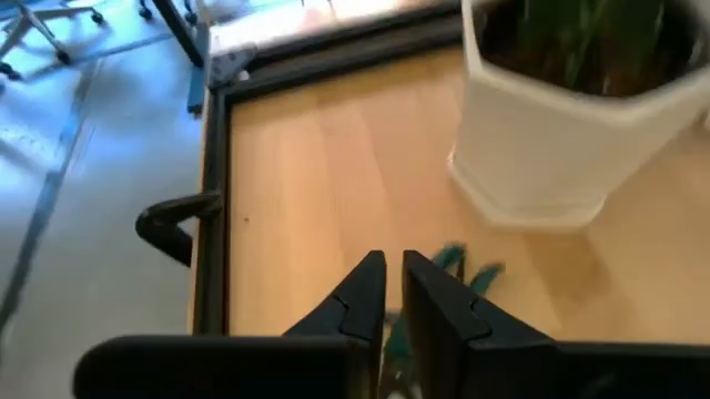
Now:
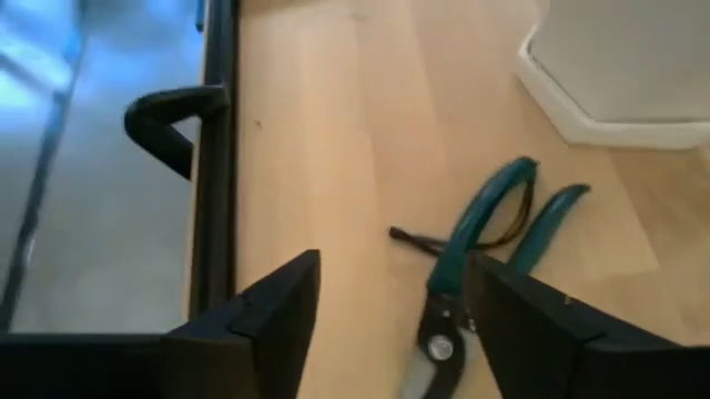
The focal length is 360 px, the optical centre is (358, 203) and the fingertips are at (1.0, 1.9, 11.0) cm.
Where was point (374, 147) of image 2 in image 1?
[341, 234]
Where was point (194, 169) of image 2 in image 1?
[194, 256]
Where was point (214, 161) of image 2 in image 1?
[211, 249]
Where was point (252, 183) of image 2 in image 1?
[242, 267]
